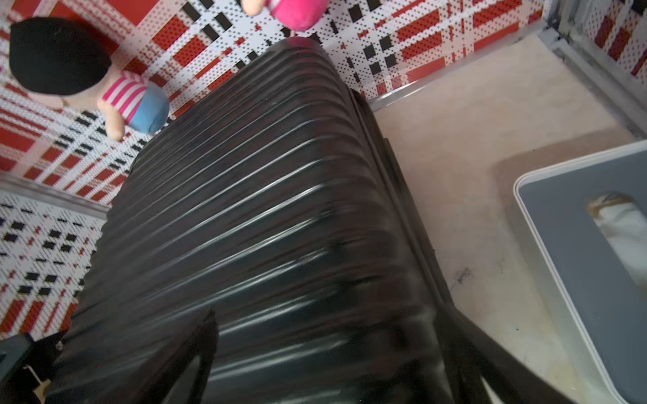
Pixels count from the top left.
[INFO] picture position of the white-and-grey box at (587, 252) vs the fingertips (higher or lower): higher
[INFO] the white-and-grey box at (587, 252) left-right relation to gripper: right
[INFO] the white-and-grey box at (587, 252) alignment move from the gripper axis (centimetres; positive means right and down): 22.1, 3.4
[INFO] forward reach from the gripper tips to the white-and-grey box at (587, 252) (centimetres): 9.0
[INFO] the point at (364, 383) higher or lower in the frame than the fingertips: lower
